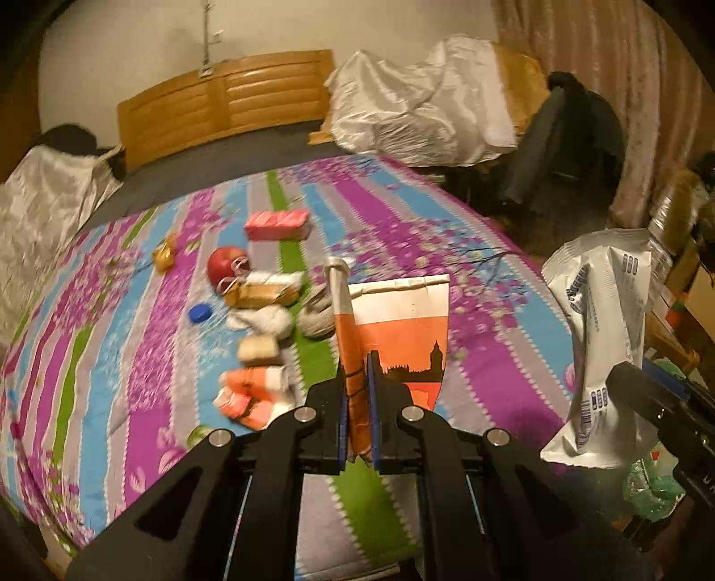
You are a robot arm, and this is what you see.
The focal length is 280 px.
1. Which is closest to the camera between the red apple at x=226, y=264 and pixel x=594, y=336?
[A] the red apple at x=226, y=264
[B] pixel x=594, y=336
B
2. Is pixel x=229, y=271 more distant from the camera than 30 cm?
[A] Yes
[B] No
A
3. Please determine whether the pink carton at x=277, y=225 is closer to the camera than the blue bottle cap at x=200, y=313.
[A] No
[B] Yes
A
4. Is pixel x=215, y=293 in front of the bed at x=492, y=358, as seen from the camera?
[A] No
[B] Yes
A
